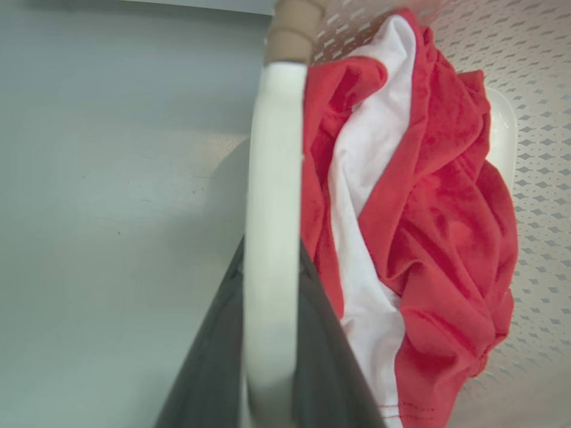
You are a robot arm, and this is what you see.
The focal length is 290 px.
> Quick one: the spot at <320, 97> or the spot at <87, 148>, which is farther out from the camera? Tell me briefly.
It would be the spot at <87, 148>.
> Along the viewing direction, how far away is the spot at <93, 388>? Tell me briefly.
Close to 7.5 inches.
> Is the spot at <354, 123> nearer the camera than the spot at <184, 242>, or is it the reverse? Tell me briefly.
The spot at <354, 123>.
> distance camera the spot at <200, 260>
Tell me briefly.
About 8.2 inches from the camera.
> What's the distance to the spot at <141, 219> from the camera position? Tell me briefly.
Looks like 7.5 inches.
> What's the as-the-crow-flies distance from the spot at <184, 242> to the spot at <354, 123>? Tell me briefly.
Close to 5.5 inches.
